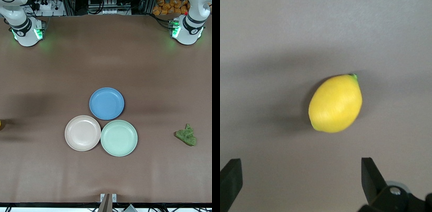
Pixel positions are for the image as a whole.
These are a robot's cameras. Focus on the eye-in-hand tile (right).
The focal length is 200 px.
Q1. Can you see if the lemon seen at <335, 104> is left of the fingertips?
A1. no

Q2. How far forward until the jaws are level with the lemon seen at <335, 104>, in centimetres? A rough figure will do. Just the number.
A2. 8

